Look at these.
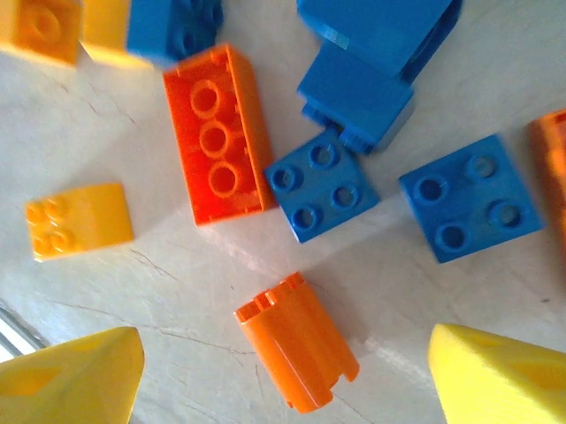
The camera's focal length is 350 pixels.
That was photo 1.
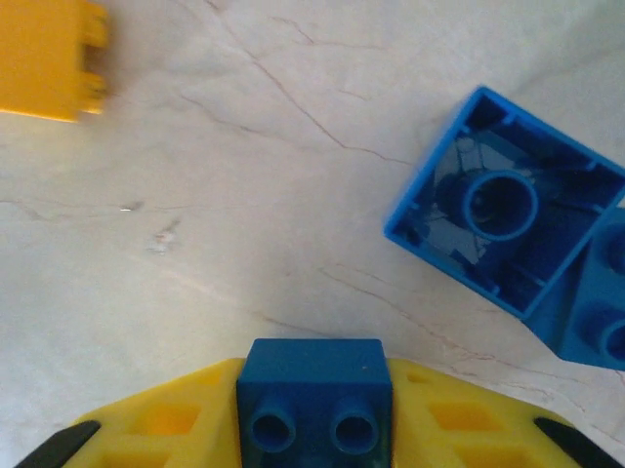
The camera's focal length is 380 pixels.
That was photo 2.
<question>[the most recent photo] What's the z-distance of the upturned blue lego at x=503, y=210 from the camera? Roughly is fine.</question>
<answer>8cm.</answer>
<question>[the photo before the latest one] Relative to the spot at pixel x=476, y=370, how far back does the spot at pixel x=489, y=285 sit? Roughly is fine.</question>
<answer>5cm.</answer>
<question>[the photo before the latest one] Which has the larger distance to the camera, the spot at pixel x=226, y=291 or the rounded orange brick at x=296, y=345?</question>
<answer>The spot at pixel x=226, y=291.</answer>
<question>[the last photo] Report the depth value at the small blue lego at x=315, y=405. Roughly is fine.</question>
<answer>8cm.</answer>
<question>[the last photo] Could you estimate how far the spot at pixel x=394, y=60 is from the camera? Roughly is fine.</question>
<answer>9cm.</answer>
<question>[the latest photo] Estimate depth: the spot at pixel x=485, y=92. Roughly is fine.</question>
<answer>7cm.</answer>
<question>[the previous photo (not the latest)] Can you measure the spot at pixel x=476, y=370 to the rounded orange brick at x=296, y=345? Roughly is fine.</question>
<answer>6cm.</answer>
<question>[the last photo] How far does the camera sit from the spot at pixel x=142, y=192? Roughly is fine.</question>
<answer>10cm.</answer>
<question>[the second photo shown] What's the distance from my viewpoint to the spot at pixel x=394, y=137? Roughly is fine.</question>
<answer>9cm.</answer>
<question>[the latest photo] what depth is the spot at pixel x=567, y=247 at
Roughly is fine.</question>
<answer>7cm.</answer>
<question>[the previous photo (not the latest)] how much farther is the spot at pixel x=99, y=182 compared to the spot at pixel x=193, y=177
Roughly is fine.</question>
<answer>5cm.</answer>
